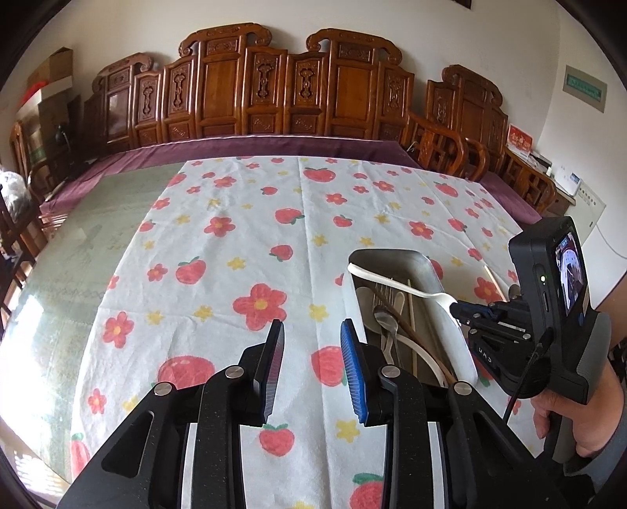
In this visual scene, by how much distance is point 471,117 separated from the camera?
3.508ft

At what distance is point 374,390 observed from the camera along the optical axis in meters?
0.07

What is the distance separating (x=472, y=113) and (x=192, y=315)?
5.739 ft

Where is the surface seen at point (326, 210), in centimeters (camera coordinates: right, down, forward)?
(2.6, -11.0, 46.0)

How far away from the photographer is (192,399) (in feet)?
0.22

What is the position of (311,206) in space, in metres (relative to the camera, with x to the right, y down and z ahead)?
(-0.002, -0.119, 0.465)

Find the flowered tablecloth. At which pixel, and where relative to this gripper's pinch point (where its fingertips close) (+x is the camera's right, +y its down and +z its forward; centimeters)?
(243, 235), offset (-11.7, -8.7, 26.2)

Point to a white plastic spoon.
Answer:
(392, 283)

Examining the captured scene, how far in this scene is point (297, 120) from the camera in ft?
3.62

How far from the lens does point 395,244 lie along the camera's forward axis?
409 millimetres

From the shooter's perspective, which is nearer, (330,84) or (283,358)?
(283,358)

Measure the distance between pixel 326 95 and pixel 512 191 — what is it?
1224 mm

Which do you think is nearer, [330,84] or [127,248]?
[127,248]

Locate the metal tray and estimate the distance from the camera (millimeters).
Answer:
(396,257), 325 millimeters

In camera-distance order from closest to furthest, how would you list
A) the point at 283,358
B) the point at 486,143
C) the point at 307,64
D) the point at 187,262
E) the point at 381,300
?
the point at 283,358
the point at 381,300
the point at 187,262
the point at 307,64
the point at 486,143

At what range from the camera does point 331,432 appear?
0.671 feet

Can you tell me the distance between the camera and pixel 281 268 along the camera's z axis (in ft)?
1.15

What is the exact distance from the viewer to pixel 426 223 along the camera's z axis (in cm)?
46.9

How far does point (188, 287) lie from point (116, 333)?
0.13m

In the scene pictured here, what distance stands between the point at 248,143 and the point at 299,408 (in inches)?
43.27
